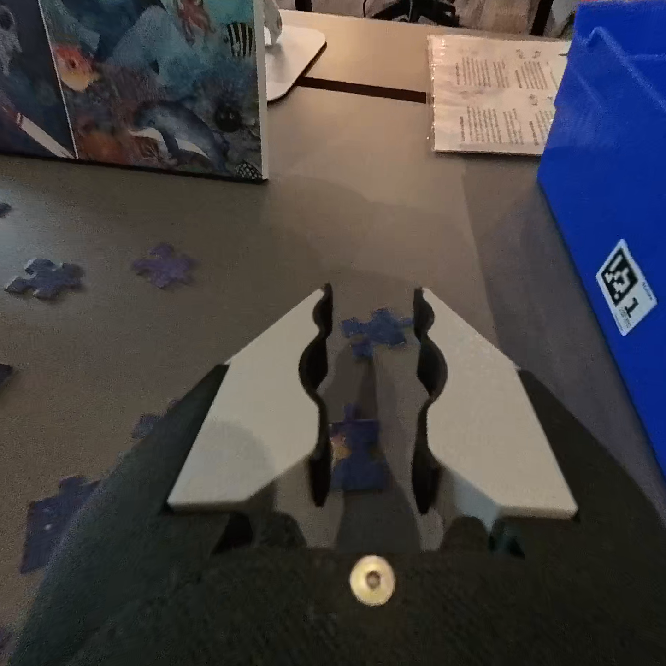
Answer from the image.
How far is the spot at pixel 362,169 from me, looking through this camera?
About 11.3 in
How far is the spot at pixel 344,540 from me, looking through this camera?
About 6.2 in
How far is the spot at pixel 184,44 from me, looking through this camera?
About 9.9 in
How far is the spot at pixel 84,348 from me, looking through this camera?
About 8.7 in
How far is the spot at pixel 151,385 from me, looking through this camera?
About 8.1 in
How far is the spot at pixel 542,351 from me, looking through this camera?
About 7.5 in
